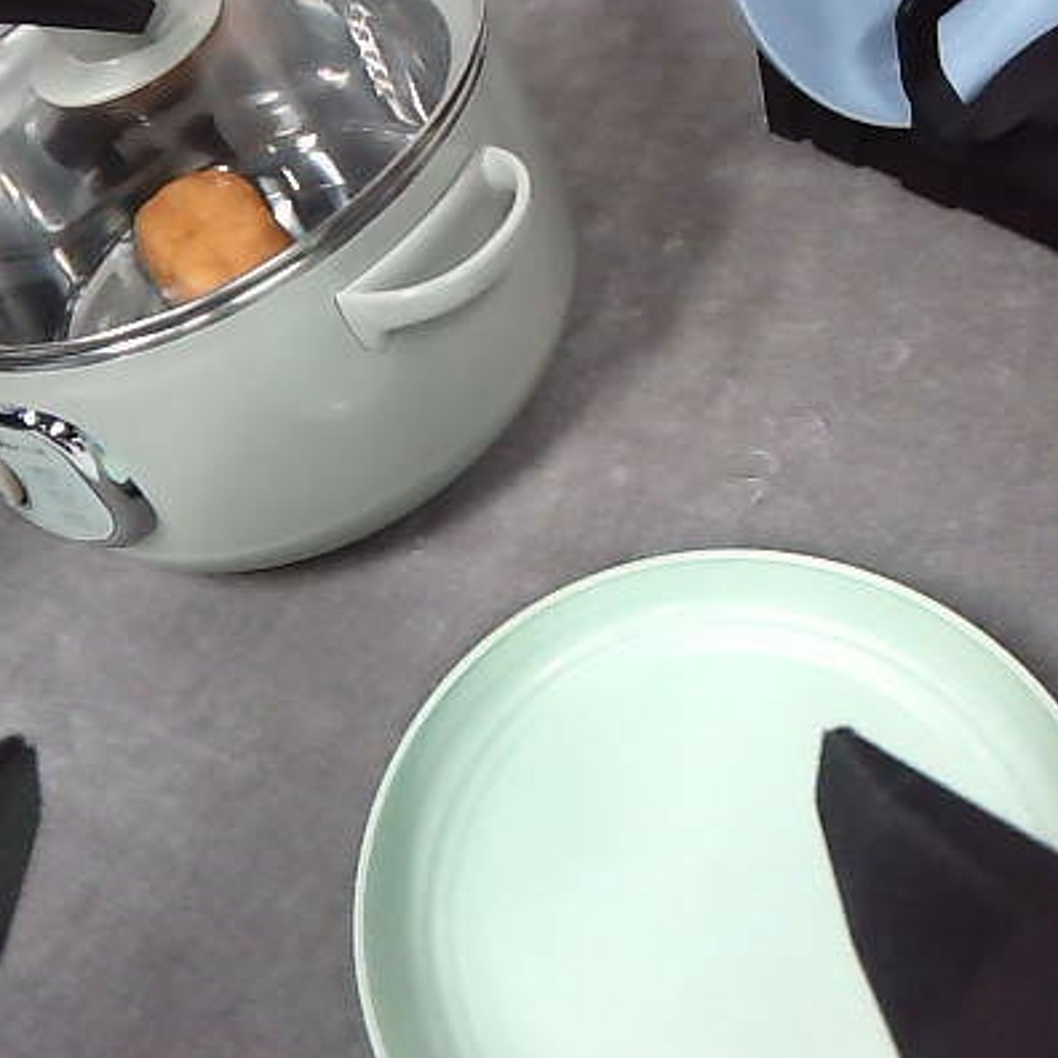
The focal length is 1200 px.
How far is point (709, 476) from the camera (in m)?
0.42
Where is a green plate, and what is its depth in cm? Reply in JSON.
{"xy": [741, 848], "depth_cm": 33.6}
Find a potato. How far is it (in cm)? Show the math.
Pixel: (212, 228)
Edges: (148, 268), (261, 193)
Span in the image = sqrt((261 - 148)^2 + (268 - 193)^2) = 136 px
Real span ≈ 5.1 cm
Distance = focal length * real span / span in the image = 1200 * 5.1 / 136 = 45.0 cm
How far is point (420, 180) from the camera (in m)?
0.36
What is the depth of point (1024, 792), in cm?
31.6
